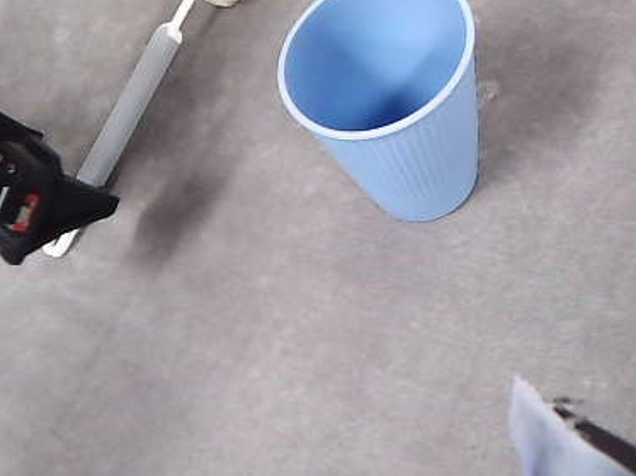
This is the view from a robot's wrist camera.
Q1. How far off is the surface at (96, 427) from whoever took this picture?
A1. approx. 0.411m

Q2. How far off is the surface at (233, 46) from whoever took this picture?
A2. approx. 0.496m

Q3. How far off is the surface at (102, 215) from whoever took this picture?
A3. approx. 0.411m

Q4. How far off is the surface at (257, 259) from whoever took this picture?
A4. approx. 0.424m

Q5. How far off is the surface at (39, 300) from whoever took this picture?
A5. approx. 0.460m

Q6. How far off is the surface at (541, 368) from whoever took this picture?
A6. approx. 0.353m

